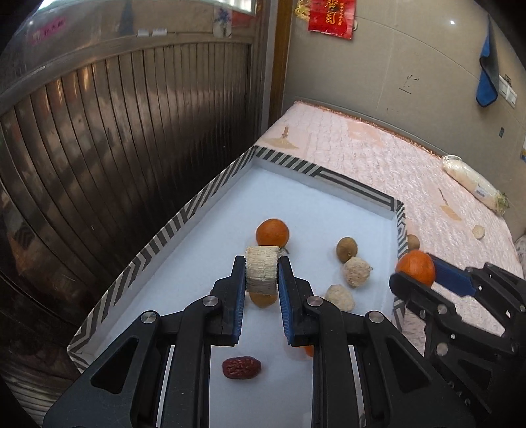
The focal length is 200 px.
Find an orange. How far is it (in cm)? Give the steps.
Pixel: (273, 232)
Edges: (256, 230), (289, 234)
Size in pixels = √((289 − 256)² + (234 − 230)²) = 33 px
Physical size ≈ 3.0 cm
Distance from the camera = focal length × physical size / size in pixels = 200 × 3.0 / 33 = 18.2 cm
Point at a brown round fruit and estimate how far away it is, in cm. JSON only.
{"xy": [347, 247], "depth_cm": 18.5}
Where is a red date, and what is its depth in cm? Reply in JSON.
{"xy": [238, 367], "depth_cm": 11.2}
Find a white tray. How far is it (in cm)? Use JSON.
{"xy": [322, 205], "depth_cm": 25.0}
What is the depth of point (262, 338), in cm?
14.2
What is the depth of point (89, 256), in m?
0.215
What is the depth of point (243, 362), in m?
0.116
